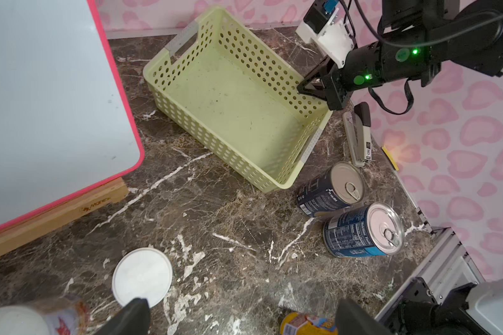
Query: Please give the three-axis offset from the jaws to the pale green basket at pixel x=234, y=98. Answer in centimeters. Roughly is fine. Answer in a sentence.
Result: To touch the pale green basket, the robot must shift its gripper 2 cm left, 4 cm up and 44 cm forward.
